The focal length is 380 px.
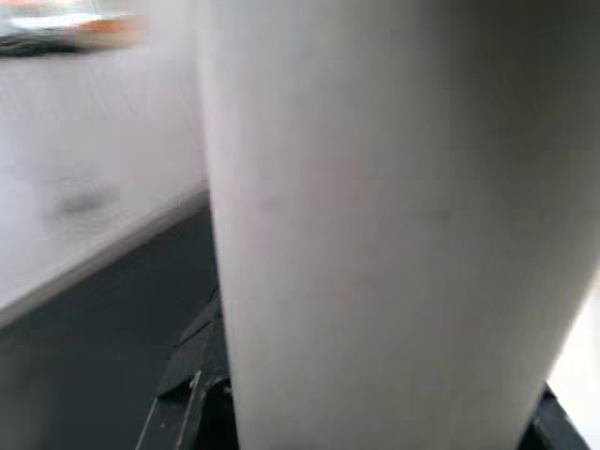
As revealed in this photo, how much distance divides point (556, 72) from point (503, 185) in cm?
1.4

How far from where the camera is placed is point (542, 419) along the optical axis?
0.06 metres

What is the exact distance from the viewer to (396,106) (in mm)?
45

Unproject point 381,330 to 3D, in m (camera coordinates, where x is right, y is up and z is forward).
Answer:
(0.012, -0.016, 0.055)

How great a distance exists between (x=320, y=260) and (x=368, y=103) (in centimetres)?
2.2

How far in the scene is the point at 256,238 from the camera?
5.5 cm

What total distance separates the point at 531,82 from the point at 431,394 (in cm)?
4.7

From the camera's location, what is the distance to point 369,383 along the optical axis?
0.196 feet

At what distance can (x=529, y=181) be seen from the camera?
0.150ft

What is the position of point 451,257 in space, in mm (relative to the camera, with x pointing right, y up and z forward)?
(20, -5, 49)

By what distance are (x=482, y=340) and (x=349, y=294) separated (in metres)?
0.02

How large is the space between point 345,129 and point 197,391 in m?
0.05

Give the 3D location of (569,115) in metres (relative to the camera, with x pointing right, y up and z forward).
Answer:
(0.031, 0.012, 0.044)

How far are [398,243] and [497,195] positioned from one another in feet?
0.04

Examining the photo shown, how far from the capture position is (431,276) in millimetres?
51

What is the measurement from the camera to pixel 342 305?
0.06 metres

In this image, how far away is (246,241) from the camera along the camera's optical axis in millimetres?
57

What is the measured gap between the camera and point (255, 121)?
4.8 cm
